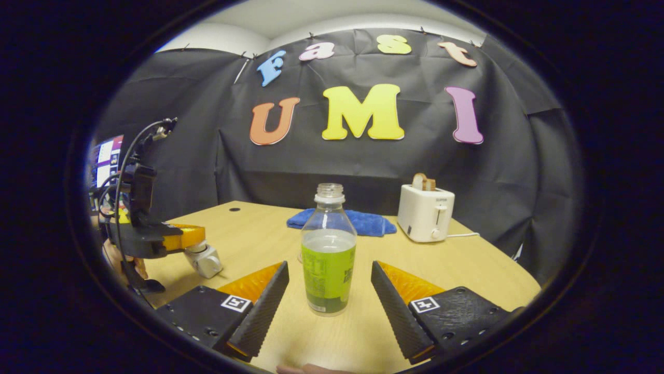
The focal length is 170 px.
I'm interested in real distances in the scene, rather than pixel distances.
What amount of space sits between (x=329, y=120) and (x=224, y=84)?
111.6 centimetres

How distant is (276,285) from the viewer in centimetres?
10.1

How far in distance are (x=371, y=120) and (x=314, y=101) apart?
1.064 ft

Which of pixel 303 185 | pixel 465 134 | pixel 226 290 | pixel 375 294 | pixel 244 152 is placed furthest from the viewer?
pixel 244 152

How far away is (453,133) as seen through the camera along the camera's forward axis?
1.647 ft

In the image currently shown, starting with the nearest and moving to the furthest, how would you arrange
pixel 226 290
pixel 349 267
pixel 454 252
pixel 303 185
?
pixel 226 290, pixel 349 267, pixel 454 252, pixel 303 185

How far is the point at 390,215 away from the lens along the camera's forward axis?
68.0cm

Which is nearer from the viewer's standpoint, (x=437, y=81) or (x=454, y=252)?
(x=454, y=252)

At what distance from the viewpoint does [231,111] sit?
37.12 inches

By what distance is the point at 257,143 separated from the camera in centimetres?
85.8

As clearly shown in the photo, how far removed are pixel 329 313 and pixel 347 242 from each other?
134 millimetres

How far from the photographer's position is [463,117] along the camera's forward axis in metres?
0.46

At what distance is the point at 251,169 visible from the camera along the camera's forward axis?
34.18 inches

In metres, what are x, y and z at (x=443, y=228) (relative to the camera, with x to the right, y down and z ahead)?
(0.313, 0.120, 0.388)

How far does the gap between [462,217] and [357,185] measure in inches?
20.07

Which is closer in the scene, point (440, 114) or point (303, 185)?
point (440, 114)

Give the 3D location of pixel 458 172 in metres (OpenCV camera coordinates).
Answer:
(0.512, -0.085, 0.534)

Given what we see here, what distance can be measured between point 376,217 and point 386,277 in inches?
18.82

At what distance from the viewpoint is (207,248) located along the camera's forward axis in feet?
0.80

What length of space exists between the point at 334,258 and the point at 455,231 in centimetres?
53.9

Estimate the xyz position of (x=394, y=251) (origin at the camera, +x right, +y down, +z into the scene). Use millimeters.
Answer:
(159, 176, 385)

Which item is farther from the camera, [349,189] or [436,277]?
[349,189]

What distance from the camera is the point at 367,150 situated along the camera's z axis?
2.173 feet
